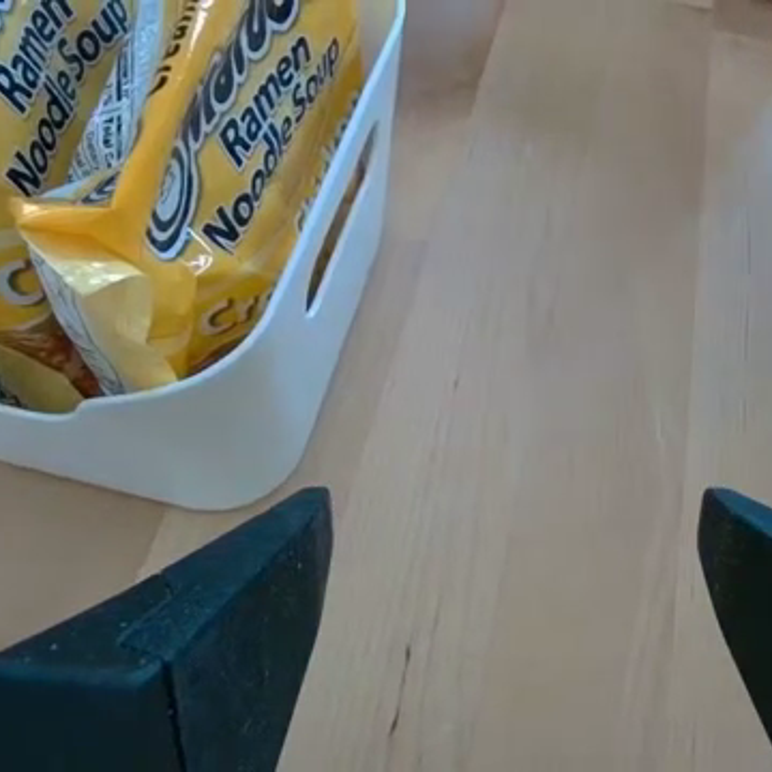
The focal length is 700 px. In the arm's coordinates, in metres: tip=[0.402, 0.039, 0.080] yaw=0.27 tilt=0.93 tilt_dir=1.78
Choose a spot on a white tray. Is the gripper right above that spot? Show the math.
White tray: at (217, 408)
Where the gripper would land: (463, 639)
Error right in the image ~ -0.055 m
Error up in the image ~ 0.030 m
Image right, in the arm's axes = (cos(yaw), sin(yaw)) = (cos(0.27), sin(0.27)) = (0.964, 0.267)
Image up, in the arm's axes = (-sin(yaw), cos(yaw)) = (-0.267, 0.964)
Move = error right * image right + error up * image up = -0.055 * (0.964, 0.267) + 0.030 * (-0.267, 0.964) = (-0.061, 0.014) m
Goal = tip + move = (0.402, 0.039) + (-0.061, 0.014) = (0.341, 0.053) m
Distance to move = sqrt((-0.061)**2 + 0.014**2) = 0.063 m
Lined up (within 0.02 m)? 0.063 >= 0.02, so no
